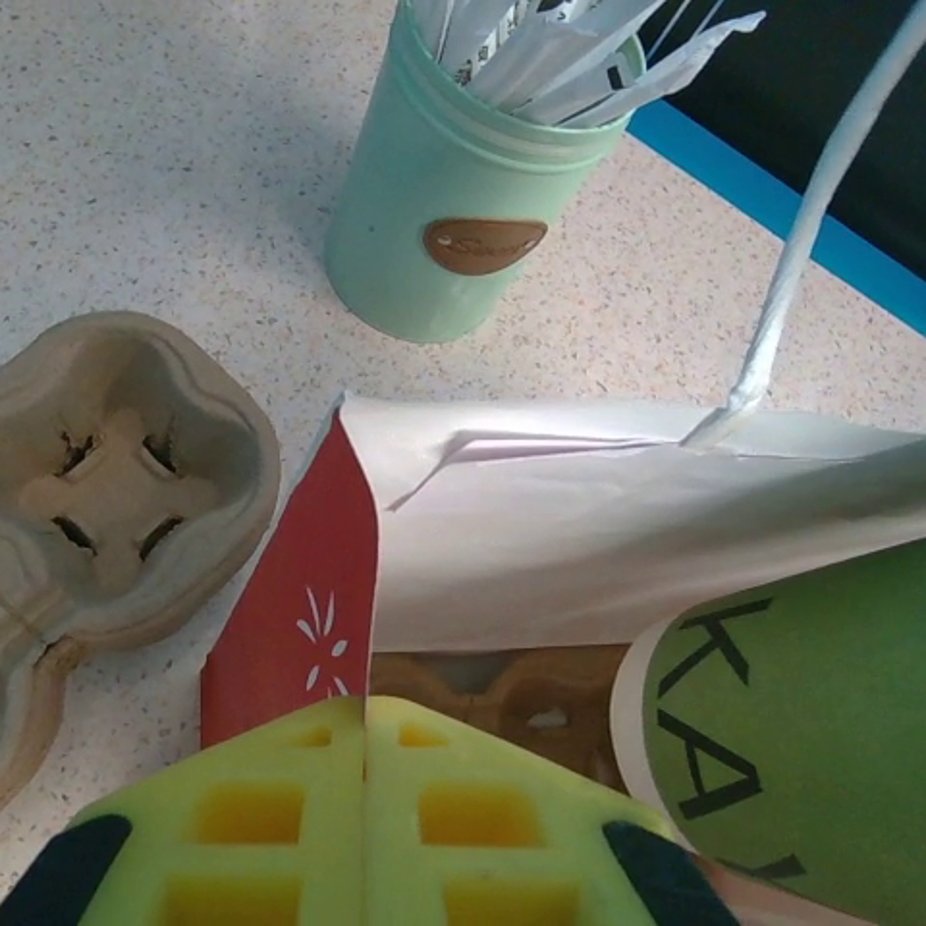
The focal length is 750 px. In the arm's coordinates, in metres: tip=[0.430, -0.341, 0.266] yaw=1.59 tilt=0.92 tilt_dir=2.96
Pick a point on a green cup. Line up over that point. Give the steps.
Green cup: at (456, 188)
Spot straight below the gripper: (219, 780)
Gap right in the image ≈ 0.070 m
Gap up in the image ≈ 0.226 m
Image right, in the arm's axes = (cos(yaw), sin(yaw)) = (cos(1.59), sin(1.59)) = (-0.019, 1.000)
Image up, in the arm's axes = (-sin(yaw), cos(yaw)) = (-1.000, -0.019)
Move = gap right × image right + gap up × image up = 0.070 × (-0.019, 1.000) + 0.226 × (-1.000, -0.019) = (-0.227, 0.066) m
New position = tip + move = (0.430, -0.341) + (-0.227, 0.066) = (0.203, -0.275) m
Distance to move = √((-0.227)² + 0.066²) = 0.236 m
Lined up already (within 0.02 m)? 0.236 ≥ 0.02, so no
